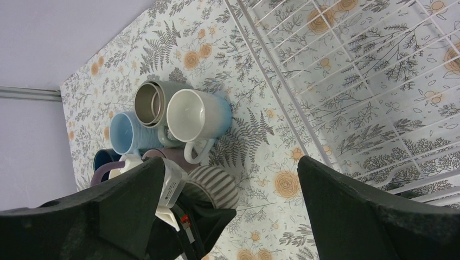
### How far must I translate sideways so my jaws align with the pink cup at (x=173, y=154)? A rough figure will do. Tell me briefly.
Roughly 4 inches left.

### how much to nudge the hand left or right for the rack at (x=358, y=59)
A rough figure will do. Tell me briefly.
Estimate: 7 inches right.

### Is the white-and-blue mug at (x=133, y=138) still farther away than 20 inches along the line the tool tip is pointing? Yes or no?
No.

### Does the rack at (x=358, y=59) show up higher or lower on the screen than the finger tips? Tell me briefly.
The rack at (x=358, y=59) is higher in the photo.

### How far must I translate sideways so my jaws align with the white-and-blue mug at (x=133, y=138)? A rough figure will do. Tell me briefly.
About 8 inches left, I think.

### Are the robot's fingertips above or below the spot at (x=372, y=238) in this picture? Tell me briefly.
In the picture, the robot's fingertips are above the spot at (x=372, y=238).

